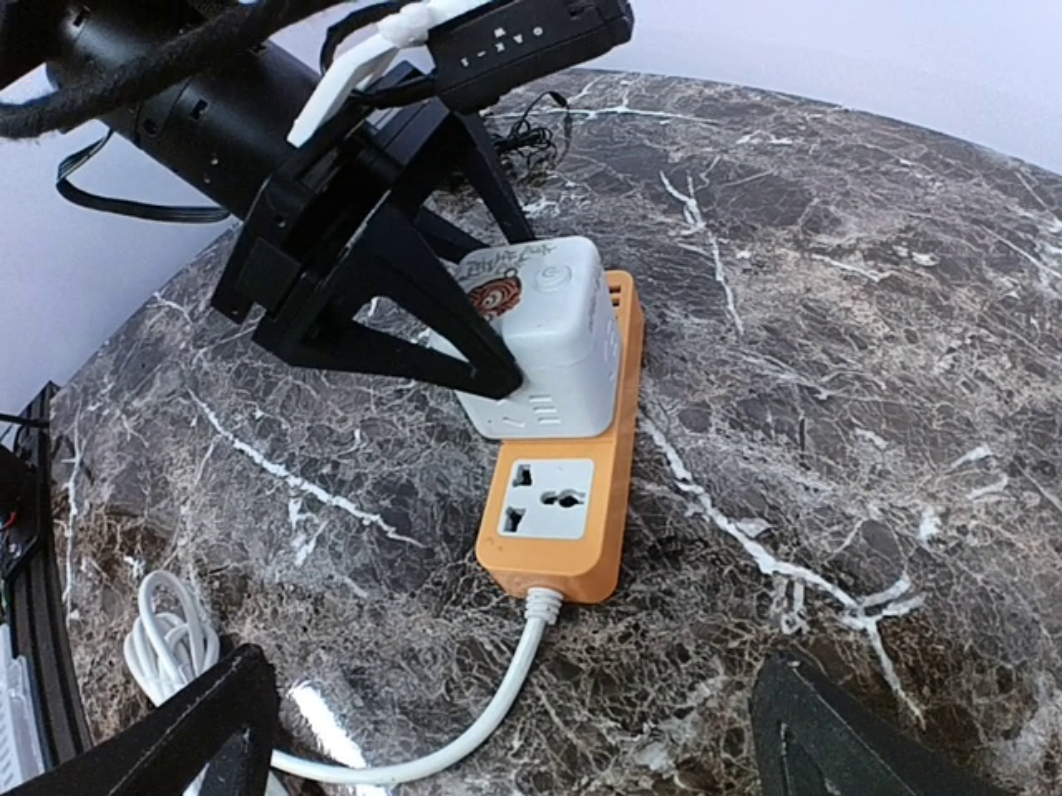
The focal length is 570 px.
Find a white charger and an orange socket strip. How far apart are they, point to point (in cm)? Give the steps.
White charger: at (540, 291), depth ≈ 19.1 cm
Orange socket strip: at (581, 567), depth ≈ 18.9 cm
Gap in the image plane ≈ 9.6 cm
Depth gap = 19.1 - 18.9 = 0.2 cm
Distance = √(gap in the image plane² + depth gap²) = √(9.6² + 0.2²) = 9.6 cm
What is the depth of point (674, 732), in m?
0.171
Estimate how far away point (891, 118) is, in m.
0.367
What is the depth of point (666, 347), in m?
0.280
